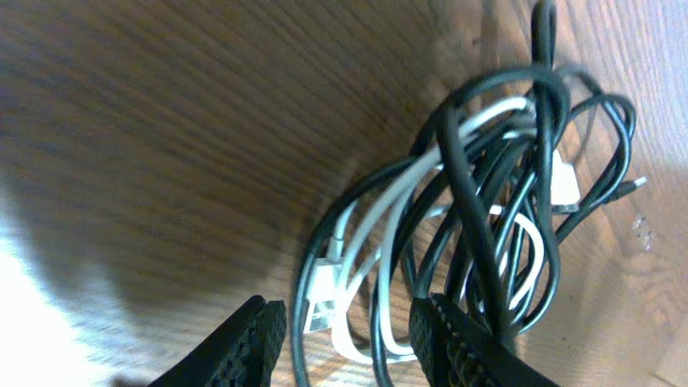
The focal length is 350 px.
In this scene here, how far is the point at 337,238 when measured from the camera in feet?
0.38

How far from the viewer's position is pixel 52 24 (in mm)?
67

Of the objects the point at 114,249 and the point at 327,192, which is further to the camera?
the point at 327,192

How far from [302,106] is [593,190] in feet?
0.63

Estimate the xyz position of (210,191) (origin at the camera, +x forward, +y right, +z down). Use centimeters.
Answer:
(9.3, -3.7, 0.0)

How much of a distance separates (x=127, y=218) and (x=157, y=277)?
0.02m

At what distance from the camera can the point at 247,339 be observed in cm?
7.6

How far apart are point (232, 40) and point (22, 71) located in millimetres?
42

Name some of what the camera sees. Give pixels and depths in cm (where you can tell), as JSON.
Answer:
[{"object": "white plug", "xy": [320, 312], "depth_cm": 12.0}, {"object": "white cord", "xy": [378, 202]}]

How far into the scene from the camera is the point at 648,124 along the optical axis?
9.63 inches

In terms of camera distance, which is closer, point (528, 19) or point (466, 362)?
point (466, 362)

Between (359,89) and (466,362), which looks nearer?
(466,362)

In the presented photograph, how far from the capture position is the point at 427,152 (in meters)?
0.11

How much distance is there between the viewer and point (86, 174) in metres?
0.08

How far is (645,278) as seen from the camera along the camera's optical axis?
0.38 meters

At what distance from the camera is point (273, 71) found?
92 millimetres

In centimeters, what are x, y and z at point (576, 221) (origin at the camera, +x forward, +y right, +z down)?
(20.2, 13.4, 1.7)

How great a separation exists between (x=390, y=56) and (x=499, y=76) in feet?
0.14
